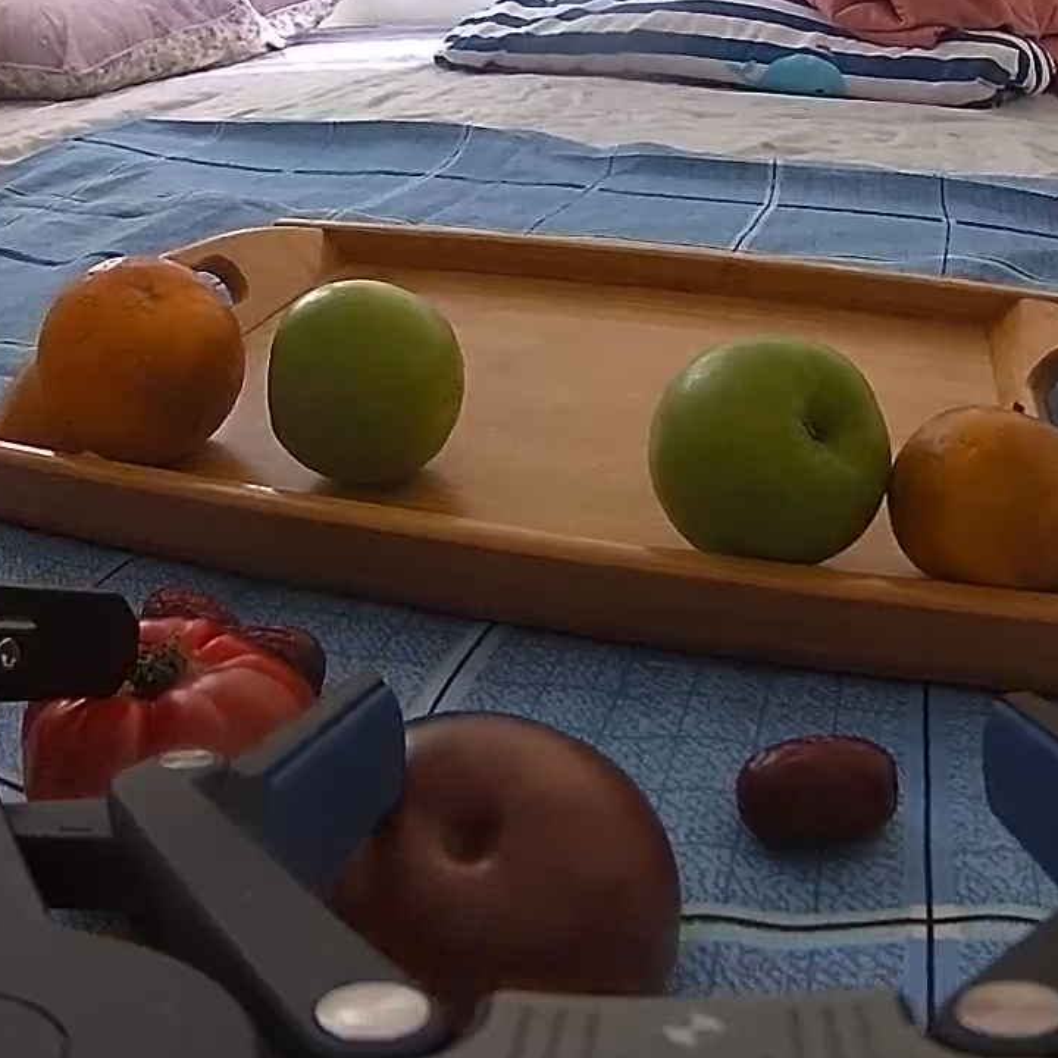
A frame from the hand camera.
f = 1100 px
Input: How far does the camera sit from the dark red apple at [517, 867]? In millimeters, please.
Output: 147 mm
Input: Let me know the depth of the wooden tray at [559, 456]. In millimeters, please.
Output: 337 mm
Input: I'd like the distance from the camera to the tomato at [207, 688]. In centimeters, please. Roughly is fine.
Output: 18 cm
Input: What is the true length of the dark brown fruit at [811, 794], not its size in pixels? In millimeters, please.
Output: 30 mm
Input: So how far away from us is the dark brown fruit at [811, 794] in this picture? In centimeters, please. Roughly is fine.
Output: 19 cm
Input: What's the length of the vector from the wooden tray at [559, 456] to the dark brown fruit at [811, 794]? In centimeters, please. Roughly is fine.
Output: 17 cm
